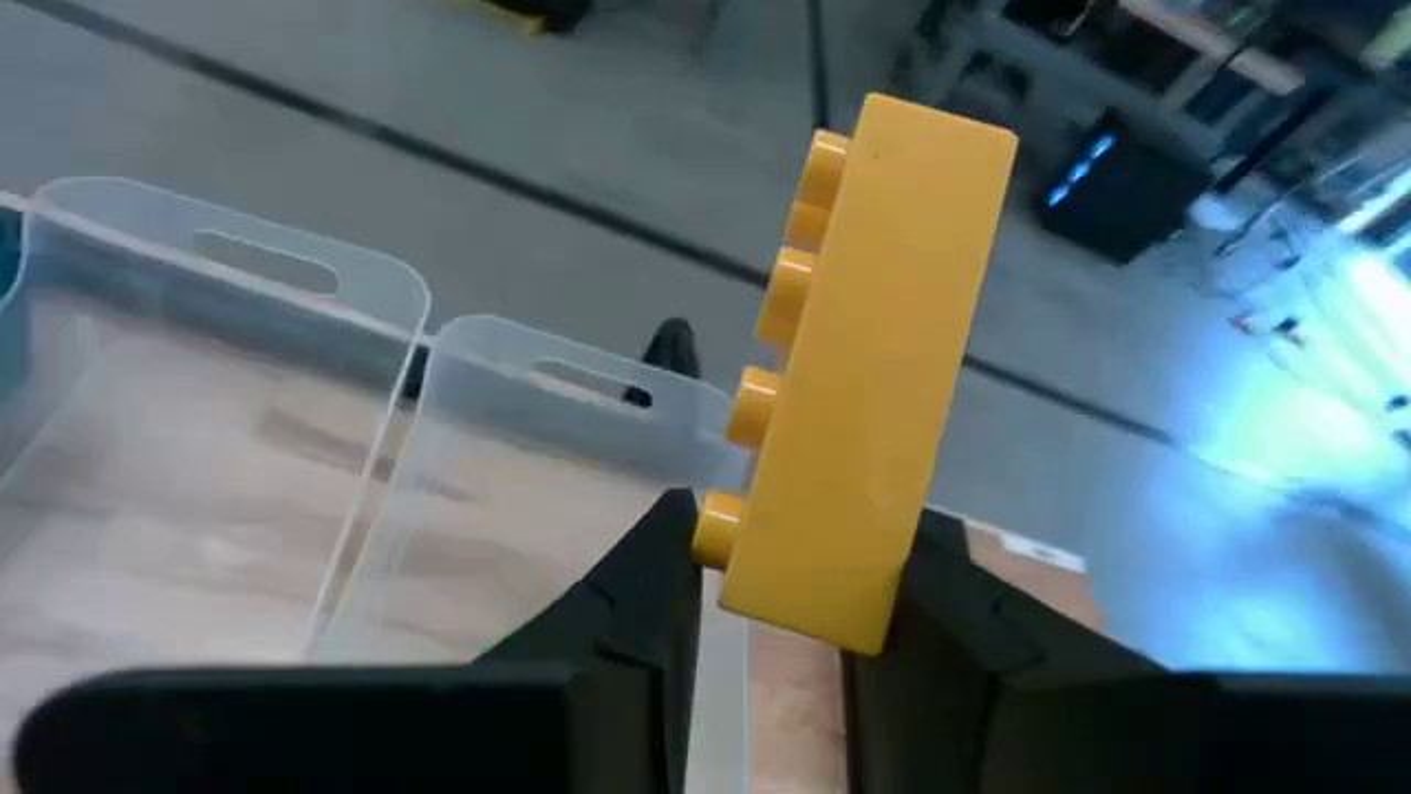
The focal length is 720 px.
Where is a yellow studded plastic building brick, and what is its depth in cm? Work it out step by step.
Location: (889, 234)
Edges: (778, 625), (929, 109)
Size in pixels = √((929 − 778)² + (625 − 109)²) = 538 px
Real size ≈ 6.6 cm
Distance = focal length × real size / size in pixels = 720 × 6.6 / 538 = 8.8 cm
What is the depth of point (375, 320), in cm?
32.7
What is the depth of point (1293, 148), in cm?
361.4
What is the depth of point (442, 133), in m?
1.919
